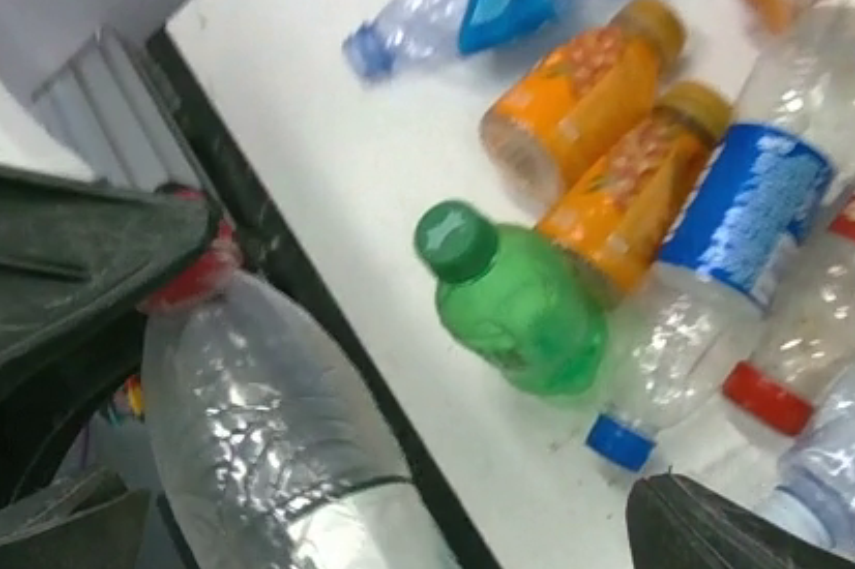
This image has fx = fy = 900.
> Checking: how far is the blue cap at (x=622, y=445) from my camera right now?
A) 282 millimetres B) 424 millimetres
B
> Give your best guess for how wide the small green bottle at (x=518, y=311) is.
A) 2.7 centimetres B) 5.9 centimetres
B
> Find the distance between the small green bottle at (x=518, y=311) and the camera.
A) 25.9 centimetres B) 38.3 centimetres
B
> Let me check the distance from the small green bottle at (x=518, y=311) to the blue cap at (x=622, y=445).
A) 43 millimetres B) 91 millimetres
B
